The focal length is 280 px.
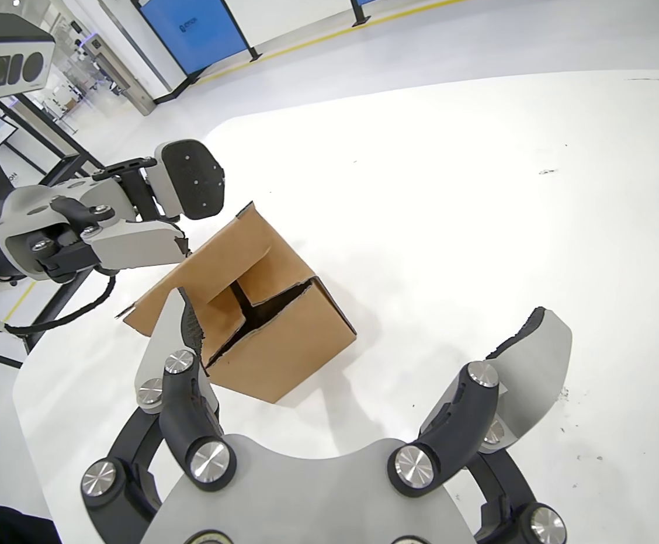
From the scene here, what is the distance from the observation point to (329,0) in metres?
2.418

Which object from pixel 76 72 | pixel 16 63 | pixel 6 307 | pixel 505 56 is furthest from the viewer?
pixel 76 72

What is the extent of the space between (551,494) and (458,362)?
0.073 meters

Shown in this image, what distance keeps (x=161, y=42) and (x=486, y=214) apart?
4500 mm

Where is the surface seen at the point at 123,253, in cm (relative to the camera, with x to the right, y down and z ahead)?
(-11.0, -0.8, 14.0)

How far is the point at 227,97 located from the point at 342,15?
1.379 m

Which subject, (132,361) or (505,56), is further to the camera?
(505,56)

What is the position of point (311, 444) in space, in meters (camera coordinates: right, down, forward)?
(-0.015, 0.114, 0.177)

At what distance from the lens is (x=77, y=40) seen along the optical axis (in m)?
2.921

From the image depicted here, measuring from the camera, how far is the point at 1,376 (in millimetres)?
1622

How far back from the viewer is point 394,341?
0.637 ft

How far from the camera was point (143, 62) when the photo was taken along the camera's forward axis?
3.088 meters

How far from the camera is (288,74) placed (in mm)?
2407

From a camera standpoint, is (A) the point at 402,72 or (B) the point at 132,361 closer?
(B) the point at 132,361

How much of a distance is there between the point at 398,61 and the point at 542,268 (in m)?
2.081

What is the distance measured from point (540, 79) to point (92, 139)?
15.106 feet

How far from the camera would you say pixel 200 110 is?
112.36 inches

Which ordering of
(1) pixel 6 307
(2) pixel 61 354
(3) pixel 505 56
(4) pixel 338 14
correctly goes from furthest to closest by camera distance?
1. (4) pixel 338 14
2. (1) pixel 6 307
3. (3) pixel 505 56
4. (2) pixel 61 354

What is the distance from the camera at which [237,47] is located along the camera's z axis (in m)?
3.011

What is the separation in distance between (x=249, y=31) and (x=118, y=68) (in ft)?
5.428

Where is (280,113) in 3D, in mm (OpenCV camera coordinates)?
(-92, -264, 472)

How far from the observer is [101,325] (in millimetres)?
346

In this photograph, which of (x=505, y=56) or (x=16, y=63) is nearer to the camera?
(x=16, y=63)
